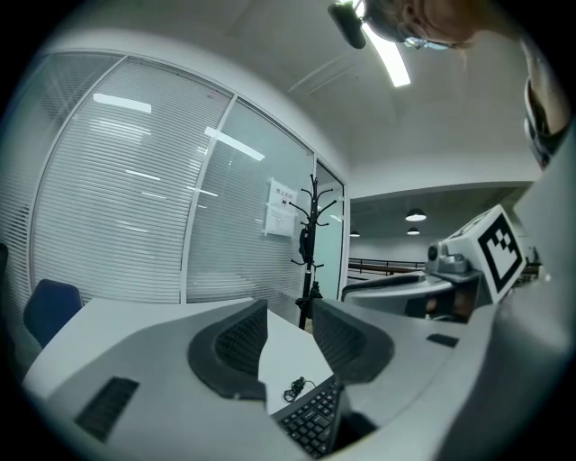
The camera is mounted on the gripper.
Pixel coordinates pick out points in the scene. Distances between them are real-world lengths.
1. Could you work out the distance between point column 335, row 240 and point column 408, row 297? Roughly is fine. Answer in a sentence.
The estimated distance from point column 408, row 297 to point column 335, row 240 is 79 inches.
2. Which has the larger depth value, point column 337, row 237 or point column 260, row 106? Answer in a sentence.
Comparing how far point column 337, row 237 and point column 260, row 106 are from the camera, the farther is point column 337, row 237.
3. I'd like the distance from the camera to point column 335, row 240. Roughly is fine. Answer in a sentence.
In this image, the depth of point column 335, row 240 is roughly 78 inches.
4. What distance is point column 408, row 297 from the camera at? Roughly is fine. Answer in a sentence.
The estimated depth of point column 408, row 297 from the camera is 3 inches.
